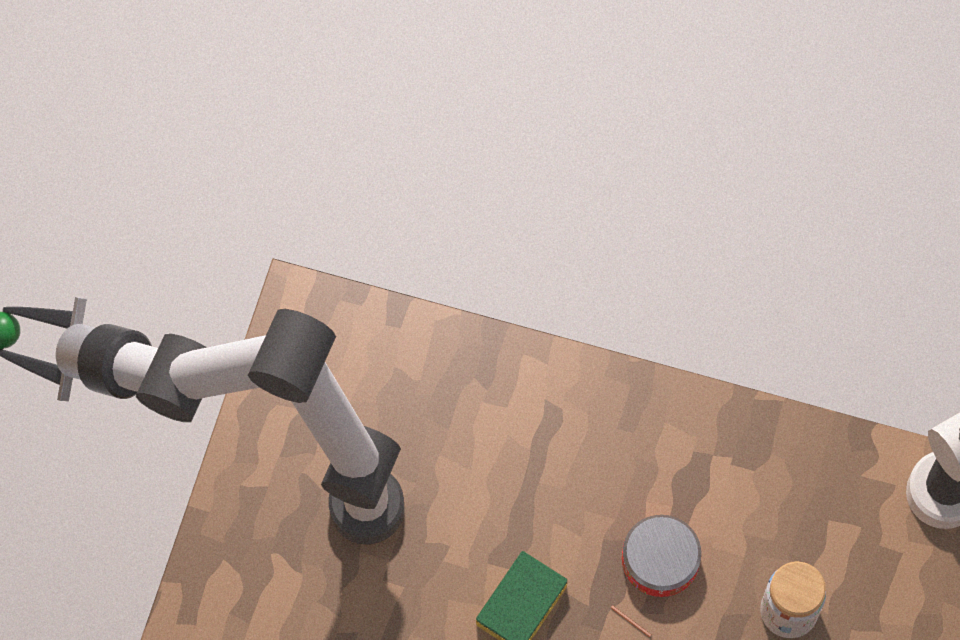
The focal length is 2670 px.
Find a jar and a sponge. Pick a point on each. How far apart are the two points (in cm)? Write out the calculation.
Jar: at (793, 600), depth ~ 279.7 cm
Sponge: at (521, 600), depth ~ 287.1 cm
Difference across the image ~ 28.4 cm
Depth difference = 287.1 - 279.7 = 7.4 cm
Total distance = sqrt(difference across the image**2 + depth difference**2) = sqrt(28.4**2 + 7.4**2) = 29.3 cm
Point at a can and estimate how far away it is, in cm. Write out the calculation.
Location: (661, 555)
Edge pixels: (662, 515), (662, 596)
Apparent size = 596 - 515 = 81 px
Real size ~ 8.8 cm
Distance = focal length * real size / apparent size = 2670 * 8.8 / 81 = 290.1 cm
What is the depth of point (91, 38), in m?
4.087
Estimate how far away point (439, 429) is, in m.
2.968
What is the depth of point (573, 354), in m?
2.999
